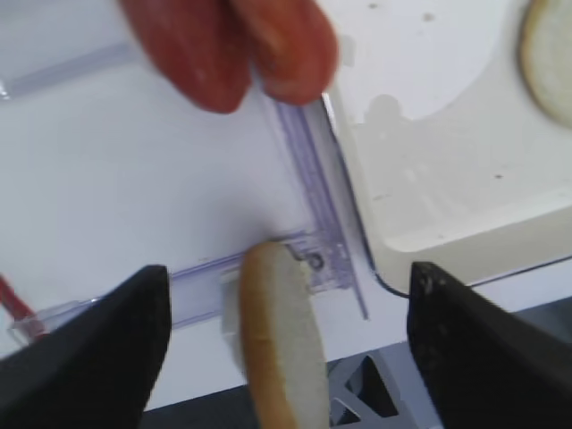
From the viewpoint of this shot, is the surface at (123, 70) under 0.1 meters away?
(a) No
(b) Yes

(a)

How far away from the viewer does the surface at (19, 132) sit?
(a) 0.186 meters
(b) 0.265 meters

(a)

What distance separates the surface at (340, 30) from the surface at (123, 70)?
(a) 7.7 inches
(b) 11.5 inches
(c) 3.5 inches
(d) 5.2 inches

(c)

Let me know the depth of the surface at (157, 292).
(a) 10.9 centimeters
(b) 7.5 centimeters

(a)

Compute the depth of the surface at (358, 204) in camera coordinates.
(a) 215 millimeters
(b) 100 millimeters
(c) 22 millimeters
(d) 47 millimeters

(a)

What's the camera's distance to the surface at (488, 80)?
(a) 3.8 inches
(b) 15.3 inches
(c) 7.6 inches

(c)

